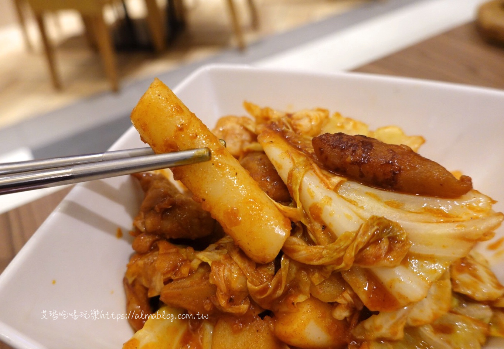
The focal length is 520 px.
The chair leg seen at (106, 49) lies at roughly 7.8 ft from the camera.
